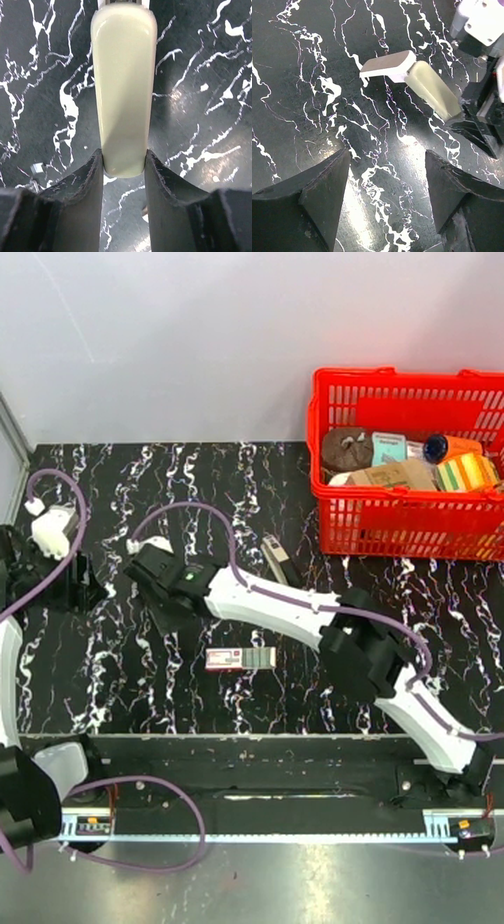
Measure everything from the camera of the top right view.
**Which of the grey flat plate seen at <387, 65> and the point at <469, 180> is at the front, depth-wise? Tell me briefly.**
The point at <469, 180>, I think.

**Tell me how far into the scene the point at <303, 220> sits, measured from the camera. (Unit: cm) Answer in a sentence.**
The camera is 7.4 centimeters from the point at <303, 220>.

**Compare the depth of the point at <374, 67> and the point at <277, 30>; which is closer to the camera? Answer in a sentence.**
That's the point at <374, 67>.

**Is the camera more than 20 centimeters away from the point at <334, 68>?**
Yes

